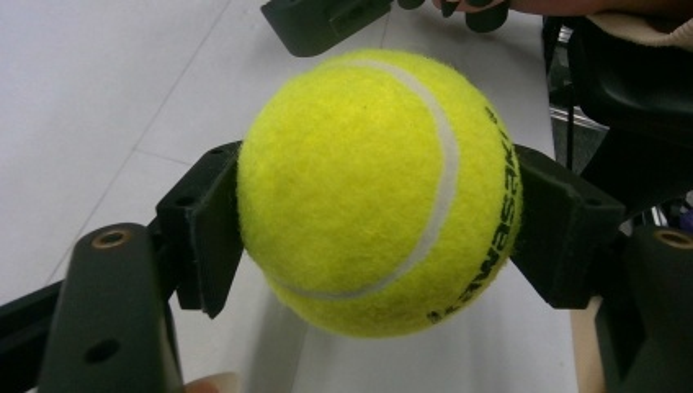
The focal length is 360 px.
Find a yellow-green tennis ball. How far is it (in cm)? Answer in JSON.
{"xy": [381, 202], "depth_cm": 6.8}
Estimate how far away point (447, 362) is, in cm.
13.6
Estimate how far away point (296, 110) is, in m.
0.074
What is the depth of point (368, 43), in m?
0.213
